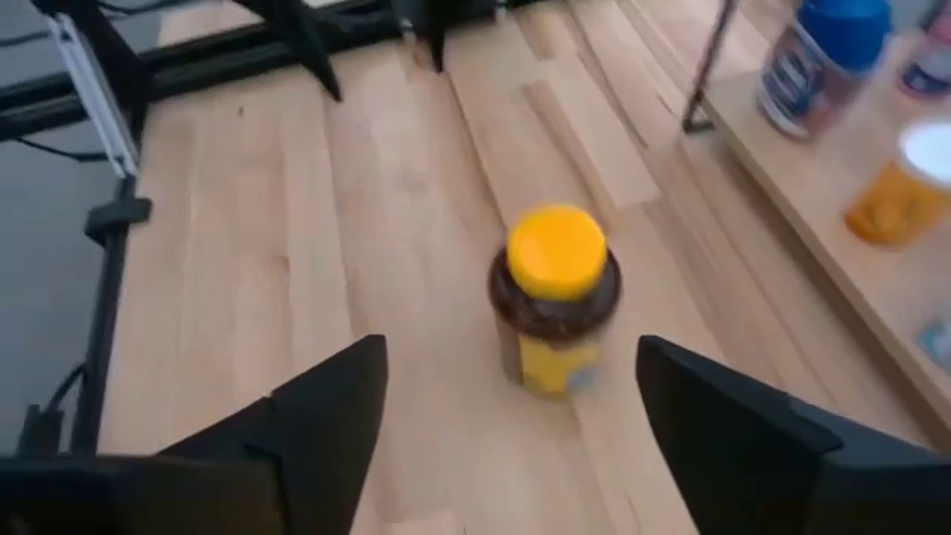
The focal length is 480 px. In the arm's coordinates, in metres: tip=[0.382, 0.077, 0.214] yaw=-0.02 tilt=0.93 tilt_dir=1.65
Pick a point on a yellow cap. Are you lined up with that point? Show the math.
Yellow cap: pixel (556, 238)
Going straight down, the gripper lands at: (535, 492)
Error right in the image ~ 0.019 m
Error up in the image ~ 0.096 m
Image right, in the arm's axes = (cos(yaw), sin(yaw)) = (cos(-0.02), sin(-0.02)) = (1.000, -0.020)
Image up, in the arm's axes = (-sin(yaw), cos(yaw)) = (0.020, 1.000)
Move = error right * image right + error up * image up = 0.019 * (1.000, -0.020) + 0.096 * (0.020, 1.000) = (0.021, 0.096) m
New position = tip + move = (0.382, 0.077) + (0.021, 0.096) = (0.403, 0.173) m
Length of the move = sqrt(0.021**2 + 0.096**2) = 0.098 m
Lined up (within 0.02 m)? 0.098 >= 0.02, so no
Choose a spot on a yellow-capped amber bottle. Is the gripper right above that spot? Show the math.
Yellow-capped amber bottle: pixel (556, 269)
Going straight down, the gripper lands at: (535, 492)
Error right in the image ~ 0.017 m
Error up in the image ~ 0.079 m
Image right, in the arm's axes = (cos(yaw), sin(yaw)) = (cos(-0.02), sin(-0.02)) = (1.000, -0.020)
Image up, in the arm's axes = (-sin(yaw), cos(yaw)) = (0.020, 1.000)
Move = error right * image right + error up * image up = 0.017 * (1.000, -0.020) + 0.079 * (0.020, 1.000) = (0.019, 0.079) m
New position = tip + move = (0.382, 0.077) + (0.019, 0.079) = (0.401, 0.156) m
Length of the move = sqrt(0.019**2 + 0.079**2) = 0.081 m
Lined up (within 0.02 m)? 0.081 >= 0.02, so no
